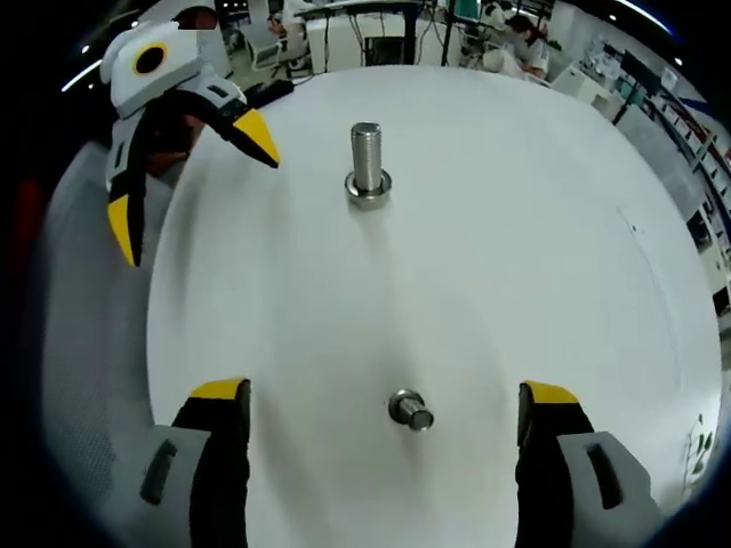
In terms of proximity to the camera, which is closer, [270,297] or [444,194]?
[270,297]

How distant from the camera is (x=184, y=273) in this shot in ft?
0.561

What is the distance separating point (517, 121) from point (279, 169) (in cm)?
34.7

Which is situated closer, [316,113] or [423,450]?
[423,450]

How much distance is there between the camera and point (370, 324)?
0.150 m

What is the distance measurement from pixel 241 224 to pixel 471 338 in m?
0.204

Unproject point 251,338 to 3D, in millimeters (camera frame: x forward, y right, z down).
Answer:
(148, -83, 40)

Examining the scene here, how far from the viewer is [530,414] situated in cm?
6.5

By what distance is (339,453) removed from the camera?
117 millimetres

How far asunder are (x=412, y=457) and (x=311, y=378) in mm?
79

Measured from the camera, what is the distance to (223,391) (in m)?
0.077

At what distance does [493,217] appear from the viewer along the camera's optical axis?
0.183 metres

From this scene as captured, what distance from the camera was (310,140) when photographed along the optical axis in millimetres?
234

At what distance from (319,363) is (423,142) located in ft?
0.768

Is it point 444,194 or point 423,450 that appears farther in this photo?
point 444,194

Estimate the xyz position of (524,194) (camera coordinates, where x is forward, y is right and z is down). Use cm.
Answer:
(19.6, 15.0, -8.5)

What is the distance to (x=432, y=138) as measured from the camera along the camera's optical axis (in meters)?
0.230
